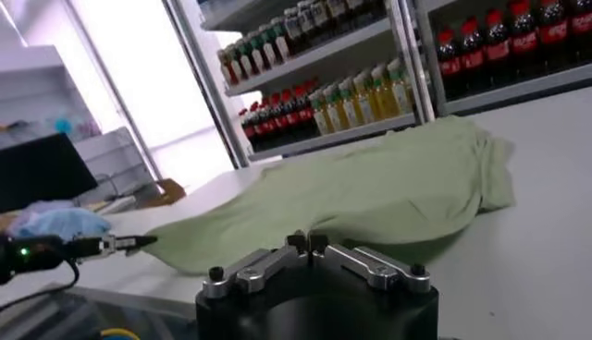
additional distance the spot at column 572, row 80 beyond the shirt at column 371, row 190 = 40.4 cm
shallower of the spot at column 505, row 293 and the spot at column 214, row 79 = the spot at column 505, row 293
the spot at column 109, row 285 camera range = 54.7 cm
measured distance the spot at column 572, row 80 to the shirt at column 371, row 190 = 86.3 cm
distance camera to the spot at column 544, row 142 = 45.0 cm
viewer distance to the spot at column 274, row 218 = 54.9 cm
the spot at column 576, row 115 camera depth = 49.1 cm
